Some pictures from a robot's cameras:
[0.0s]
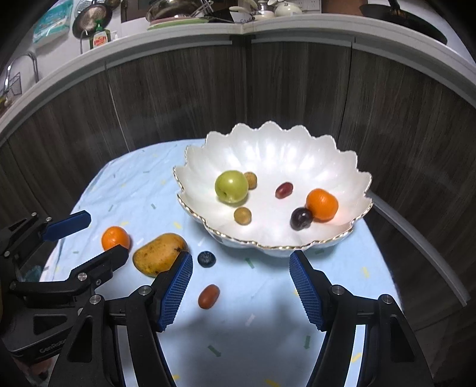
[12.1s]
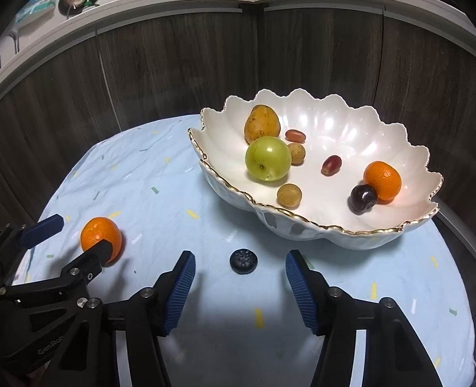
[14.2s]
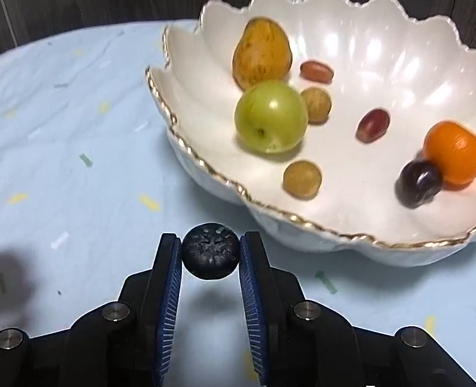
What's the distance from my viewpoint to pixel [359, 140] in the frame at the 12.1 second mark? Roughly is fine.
~25 centimeters
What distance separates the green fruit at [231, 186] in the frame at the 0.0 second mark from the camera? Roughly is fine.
~25 centimeters
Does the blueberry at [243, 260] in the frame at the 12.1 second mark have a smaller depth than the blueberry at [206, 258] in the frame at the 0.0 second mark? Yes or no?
Yes
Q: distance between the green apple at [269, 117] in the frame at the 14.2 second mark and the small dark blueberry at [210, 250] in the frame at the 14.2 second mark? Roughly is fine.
~12 centimeters
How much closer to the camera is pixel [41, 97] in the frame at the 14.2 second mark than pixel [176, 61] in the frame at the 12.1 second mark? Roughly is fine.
10 centimeters
